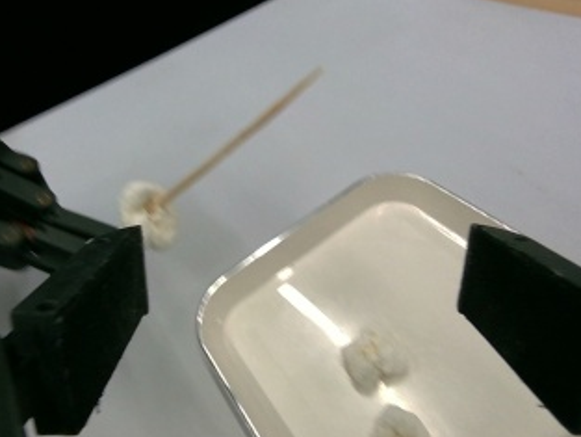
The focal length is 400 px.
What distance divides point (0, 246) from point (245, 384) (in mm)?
120

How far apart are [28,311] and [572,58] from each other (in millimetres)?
377

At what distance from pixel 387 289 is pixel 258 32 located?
0.363 metres

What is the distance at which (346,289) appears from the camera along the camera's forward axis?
0.214 m

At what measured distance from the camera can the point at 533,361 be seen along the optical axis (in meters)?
0.080

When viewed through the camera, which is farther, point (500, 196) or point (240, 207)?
point (240, 207)

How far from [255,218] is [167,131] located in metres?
0.149

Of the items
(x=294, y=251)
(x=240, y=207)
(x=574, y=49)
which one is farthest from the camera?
(x=574, y=49)

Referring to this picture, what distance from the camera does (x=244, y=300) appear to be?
0.720 ft

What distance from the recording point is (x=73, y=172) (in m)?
0.342

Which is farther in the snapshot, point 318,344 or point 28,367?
point 318,344

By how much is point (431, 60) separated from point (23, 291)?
358mm

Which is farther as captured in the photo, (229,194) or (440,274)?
(229,194)

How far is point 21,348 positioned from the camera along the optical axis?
0.060 metres

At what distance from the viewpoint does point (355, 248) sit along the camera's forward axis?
231 mm

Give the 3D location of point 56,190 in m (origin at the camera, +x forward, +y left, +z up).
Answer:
(0.329, 0.198, 0.024)

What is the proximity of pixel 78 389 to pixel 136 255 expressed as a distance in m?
0.032

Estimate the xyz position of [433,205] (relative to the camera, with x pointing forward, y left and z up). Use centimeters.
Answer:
(23.0, -7.9, 0.7)

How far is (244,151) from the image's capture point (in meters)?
0.313

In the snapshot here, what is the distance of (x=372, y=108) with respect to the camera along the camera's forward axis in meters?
0.317

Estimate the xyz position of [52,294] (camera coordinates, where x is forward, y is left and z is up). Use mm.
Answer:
(65, 40, -13)

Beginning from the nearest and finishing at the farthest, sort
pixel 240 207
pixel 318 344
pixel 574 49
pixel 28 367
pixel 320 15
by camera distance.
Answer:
pixel 28 367
pixel 318 344
pixel 240 207
pixel 574 49
pixel 320 15

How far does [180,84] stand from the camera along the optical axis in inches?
16.19
